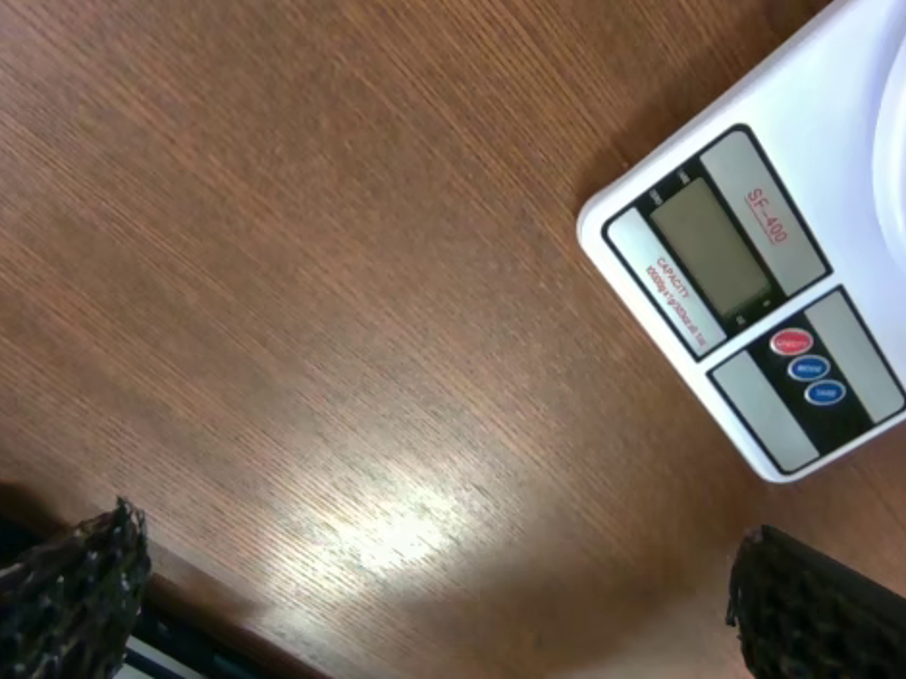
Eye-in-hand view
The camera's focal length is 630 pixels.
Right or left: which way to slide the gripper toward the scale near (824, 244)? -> right
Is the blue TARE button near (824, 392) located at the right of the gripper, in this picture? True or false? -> true
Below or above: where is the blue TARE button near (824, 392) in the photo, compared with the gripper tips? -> above
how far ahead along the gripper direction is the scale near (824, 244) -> roughly 0.135 m
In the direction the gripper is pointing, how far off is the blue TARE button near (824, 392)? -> roughly 0.136 m
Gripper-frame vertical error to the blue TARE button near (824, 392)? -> down 0.055 m
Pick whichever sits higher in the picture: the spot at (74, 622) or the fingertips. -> the fingertips
